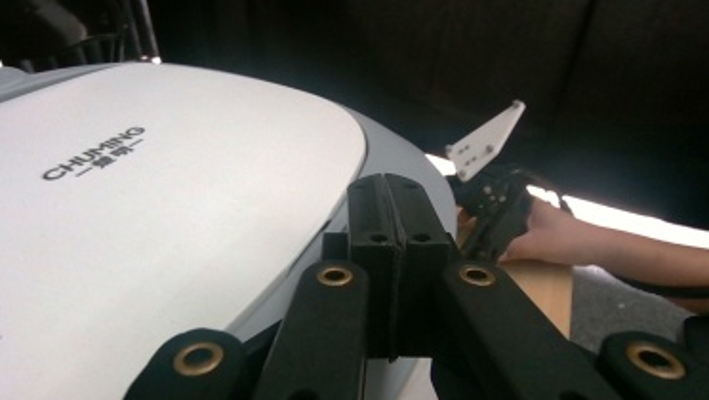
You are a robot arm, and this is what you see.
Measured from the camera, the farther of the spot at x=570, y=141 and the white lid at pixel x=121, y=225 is the spot at x=570, y=141.
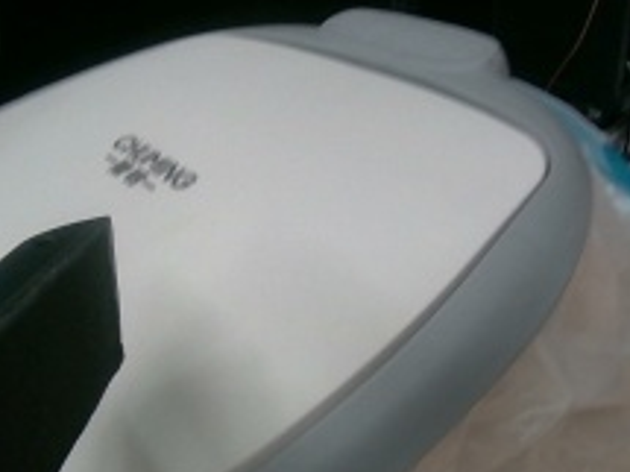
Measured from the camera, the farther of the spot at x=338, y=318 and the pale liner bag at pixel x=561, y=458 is the pale liner bag at pixel x=561, y=458.
